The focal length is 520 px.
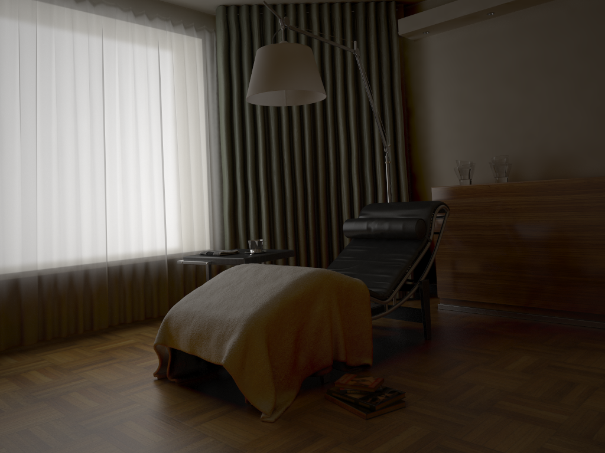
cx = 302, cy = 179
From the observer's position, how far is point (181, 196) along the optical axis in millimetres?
4066

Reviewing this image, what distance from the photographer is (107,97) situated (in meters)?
3.67

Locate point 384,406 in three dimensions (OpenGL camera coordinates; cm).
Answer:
(32, -88, -202)

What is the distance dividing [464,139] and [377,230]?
4.49 ft

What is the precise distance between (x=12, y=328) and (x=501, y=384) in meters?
2.76

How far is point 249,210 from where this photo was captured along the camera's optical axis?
4.29m

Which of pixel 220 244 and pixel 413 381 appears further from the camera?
pixel 220 244

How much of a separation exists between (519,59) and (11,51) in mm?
3454

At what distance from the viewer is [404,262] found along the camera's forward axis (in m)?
3.01

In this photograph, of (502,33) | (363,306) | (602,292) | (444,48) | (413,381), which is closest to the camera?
(413,381)

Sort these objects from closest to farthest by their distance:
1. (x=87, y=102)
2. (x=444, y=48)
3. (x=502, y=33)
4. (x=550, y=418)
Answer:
(x=550, y=418) < (x=87, y=102) < (x=502, y=33) < (x=444, y=48)

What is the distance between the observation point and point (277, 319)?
2190 millimetres

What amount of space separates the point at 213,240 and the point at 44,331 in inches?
54.1

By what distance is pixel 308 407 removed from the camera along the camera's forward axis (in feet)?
6.91

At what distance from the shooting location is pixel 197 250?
4.14 metres

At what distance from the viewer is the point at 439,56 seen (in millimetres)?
4299

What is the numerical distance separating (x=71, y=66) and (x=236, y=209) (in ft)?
5.37

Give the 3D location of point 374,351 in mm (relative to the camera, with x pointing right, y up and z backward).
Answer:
(392, -935, -2828)

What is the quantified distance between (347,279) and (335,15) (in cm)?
258

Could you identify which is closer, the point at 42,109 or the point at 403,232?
the point at 403,232

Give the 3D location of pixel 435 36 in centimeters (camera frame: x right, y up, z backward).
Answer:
(110, 119, -432)

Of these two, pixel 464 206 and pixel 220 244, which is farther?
pixel 220 244

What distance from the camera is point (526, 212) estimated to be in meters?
3.38
